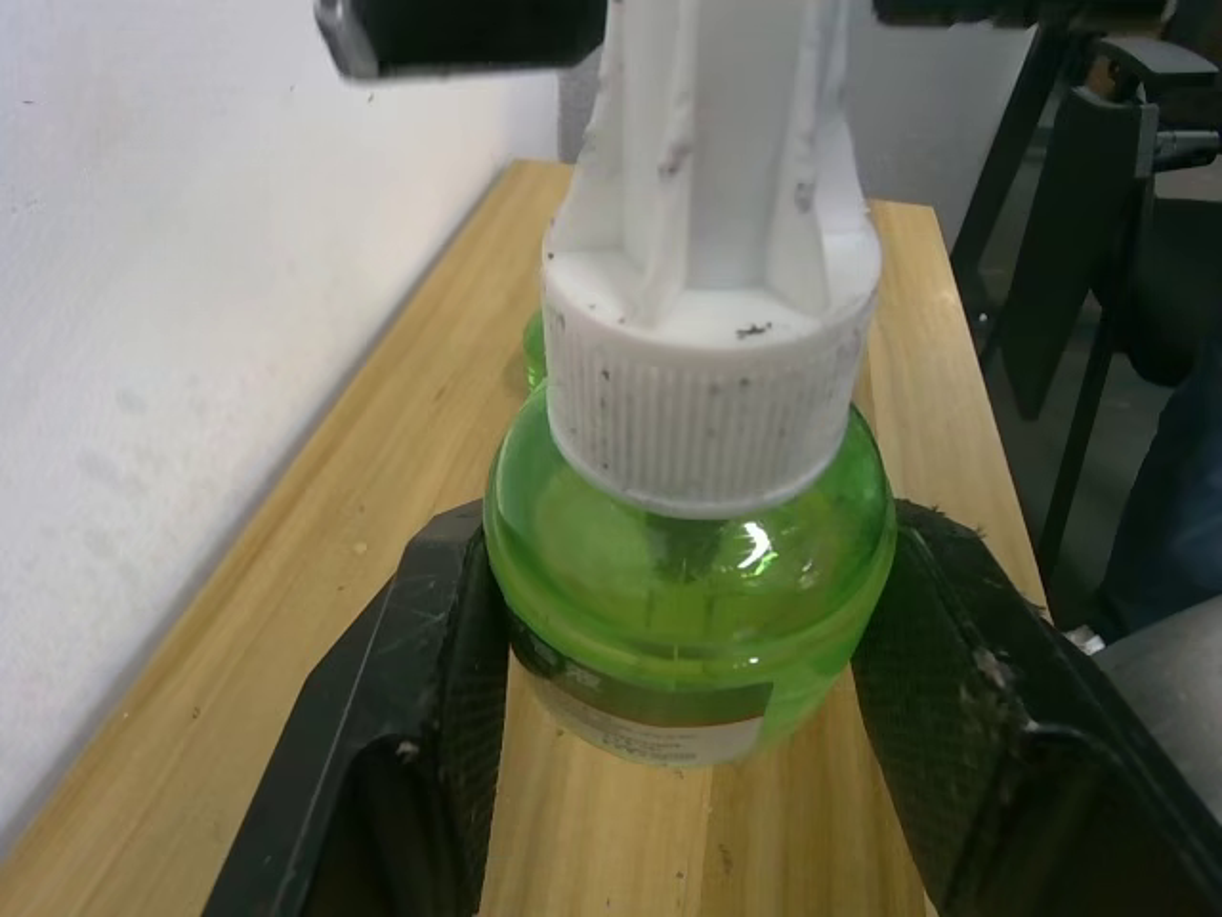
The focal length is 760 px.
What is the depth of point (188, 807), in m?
0.214
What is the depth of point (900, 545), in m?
0.076
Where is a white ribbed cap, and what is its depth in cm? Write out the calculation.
Pixel: (711, 258)
Edge pixels: (545, 258), (879, 258)
Size in the image = 879 - 545 = 334 px
True size ≈ 2.5 cm
Depth = focal length · true size / size in the image = 760 · 2.5 / 334 = 5.7 cm
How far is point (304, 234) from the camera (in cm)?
30.1
